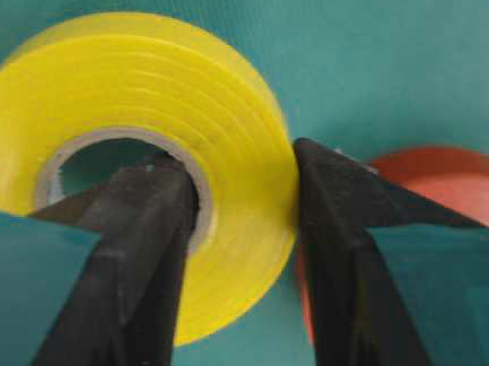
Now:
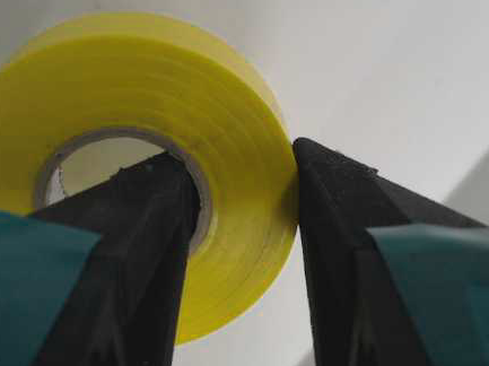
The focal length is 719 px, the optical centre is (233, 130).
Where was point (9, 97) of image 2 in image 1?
moved
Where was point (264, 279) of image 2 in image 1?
moved
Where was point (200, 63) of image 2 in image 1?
moved
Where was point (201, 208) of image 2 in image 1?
moved
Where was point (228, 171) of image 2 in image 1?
moved
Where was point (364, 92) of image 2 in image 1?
out of view
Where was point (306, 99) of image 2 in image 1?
out of view
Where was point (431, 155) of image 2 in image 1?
out of view
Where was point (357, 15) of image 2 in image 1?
out of view
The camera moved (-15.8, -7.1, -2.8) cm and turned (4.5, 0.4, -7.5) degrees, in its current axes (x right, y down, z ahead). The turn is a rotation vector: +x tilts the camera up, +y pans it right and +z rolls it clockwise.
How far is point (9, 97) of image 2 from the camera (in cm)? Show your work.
In image 1: it moved, so can't triangulate
Depth ≈ 13.5 cm
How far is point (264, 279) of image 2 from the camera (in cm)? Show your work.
In image 1: it moved, so can't triangulate
Depth ≈ 15.6 cm
